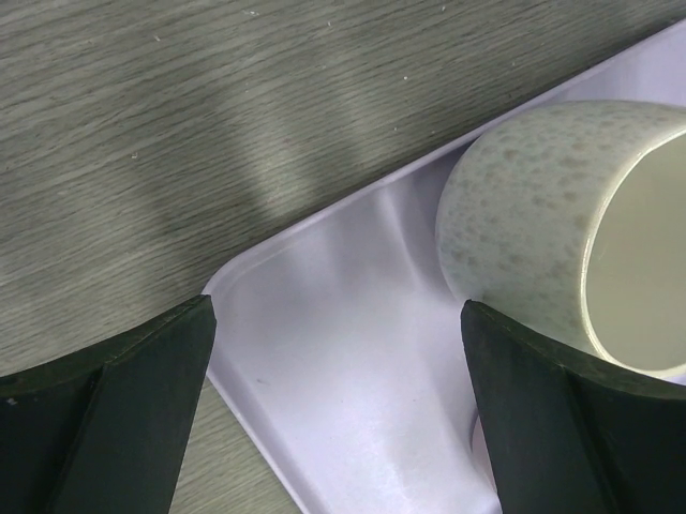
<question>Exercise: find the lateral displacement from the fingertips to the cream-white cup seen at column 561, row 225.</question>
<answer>right 6.2cm</answer>
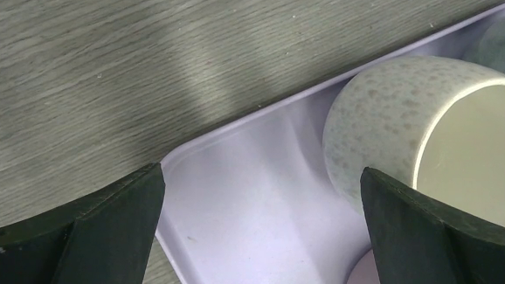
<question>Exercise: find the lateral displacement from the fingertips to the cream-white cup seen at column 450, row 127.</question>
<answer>right 10.7cm</answer>
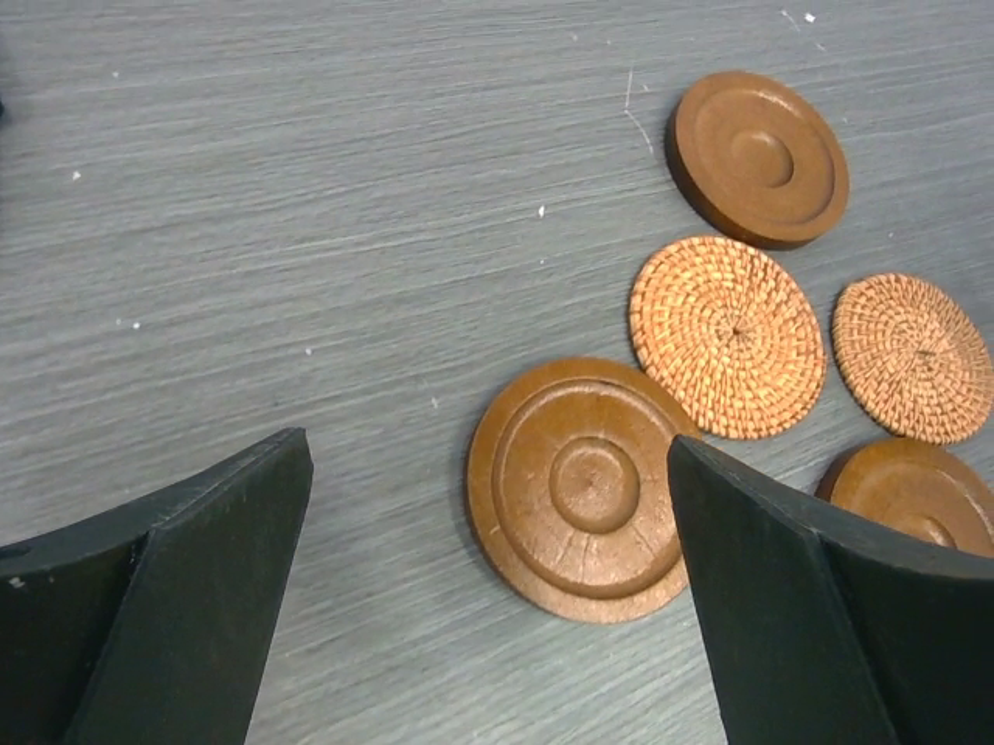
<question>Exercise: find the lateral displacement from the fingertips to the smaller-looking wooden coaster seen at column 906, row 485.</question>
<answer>right 19.8cm</answer>
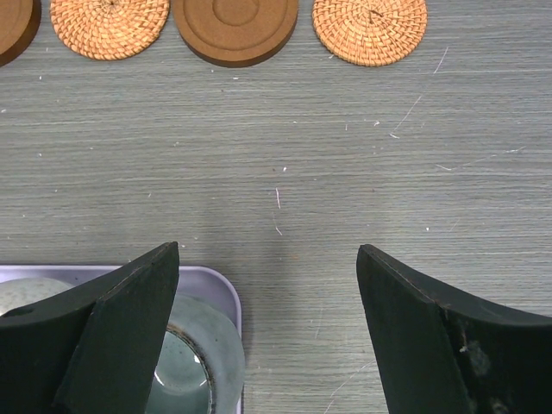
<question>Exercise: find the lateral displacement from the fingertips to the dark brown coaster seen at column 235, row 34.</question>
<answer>left 2.9cm</answer>
